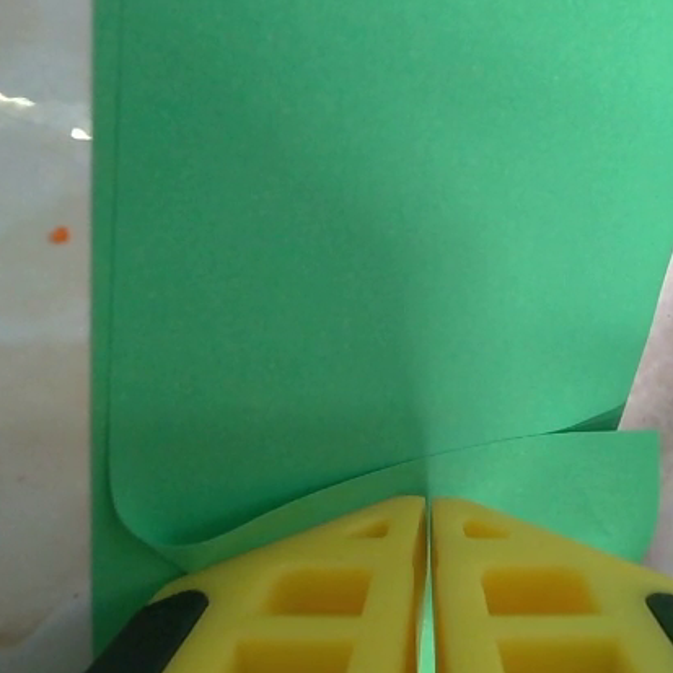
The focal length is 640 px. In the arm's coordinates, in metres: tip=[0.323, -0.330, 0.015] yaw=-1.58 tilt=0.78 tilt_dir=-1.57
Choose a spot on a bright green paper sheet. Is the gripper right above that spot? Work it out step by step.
Bright green paper sheet: at (404, 127)
Spot straight below the gripper: (420, 521)
Error right in the image ≈ -0.002 m
Error up in the image ≈ 0.057 m
Image right, in the arm's axes = (cos(yaw), sin(yaw)) = (cos(-1.58), sin(-1.58)) = (-0.009, -1.000)
Image up, in the arm's axes = (-sin(yaw), cos(yaw)) = (1.000, -0.009)
Move = error right × image right + error up × image up = -0.002 × (-0.009, -1.000) + 0.057 × (1.000, -0.009) = (0.057, 0.001) m
Goal = tip + move = (0.323, -0.330) + (0.057, 0.001) = (0.380, -0.329) m
Distance to move = √(0.057² + 0.001²) = 0.057 m
Lined up (within 0.02 m)? 0.057 ≥ 0.02, so no
